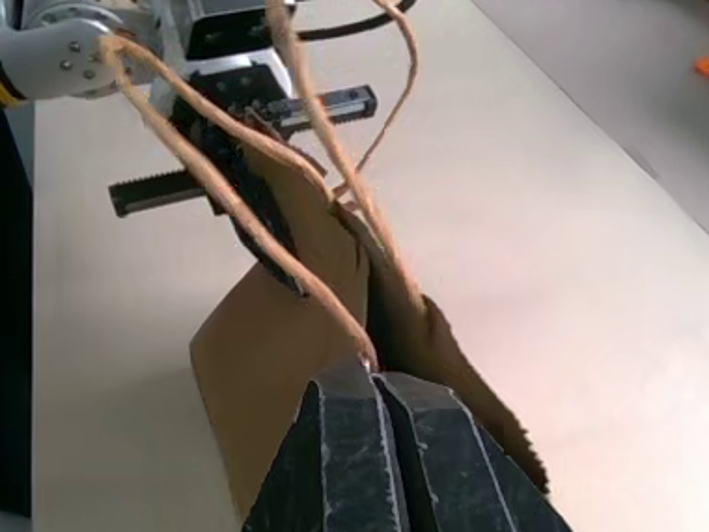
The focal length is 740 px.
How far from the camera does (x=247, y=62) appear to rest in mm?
303

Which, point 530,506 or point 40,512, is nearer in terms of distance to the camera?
point 530,506

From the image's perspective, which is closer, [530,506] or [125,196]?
[530,506]

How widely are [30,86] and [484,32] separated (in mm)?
373

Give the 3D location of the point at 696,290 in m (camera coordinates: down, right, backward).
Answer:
(0.012, 0.169, -0.372)

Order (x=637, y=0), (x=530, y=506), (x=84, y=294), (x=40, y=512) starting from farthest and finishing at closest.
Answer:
(x=637, y=0), (x=84, y=294), (x=40, y=512), (x=530, y=506)

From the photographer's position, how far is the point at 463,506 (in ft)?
0.210

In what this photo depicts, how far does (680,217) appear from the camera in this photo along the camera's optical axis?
415 millimetres

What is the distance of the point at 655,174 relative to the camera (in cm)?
44.6

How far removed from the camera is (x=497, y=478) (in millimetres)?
68

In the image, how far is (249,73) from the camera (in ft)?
0.977

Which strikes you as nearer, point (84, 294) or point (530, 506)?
point (530, 506)

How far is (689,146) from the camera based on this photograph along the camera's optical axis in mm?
467

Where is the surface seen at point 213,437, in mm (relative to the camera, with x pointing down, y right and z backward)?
(70, -58, -294)

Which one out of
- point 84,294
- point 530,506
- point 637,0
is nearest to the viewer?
point 530,506

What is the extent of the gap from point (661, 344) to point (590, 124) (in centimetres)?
19.2

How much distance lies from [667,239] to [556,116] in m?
0.133

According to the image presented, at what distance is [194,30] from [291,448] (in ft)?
0.776

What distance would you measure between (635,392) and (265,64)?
21.3 centimetres

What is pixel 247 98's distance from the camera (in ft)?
0.953

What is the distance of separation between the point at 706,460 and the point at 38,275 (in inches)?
12.75

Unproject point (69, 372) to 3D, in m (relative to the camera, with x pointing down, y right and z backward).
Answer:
(0.048, -0.129, -0.324)

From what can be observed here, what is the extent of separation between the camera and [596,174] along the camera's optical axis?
0.449 metres
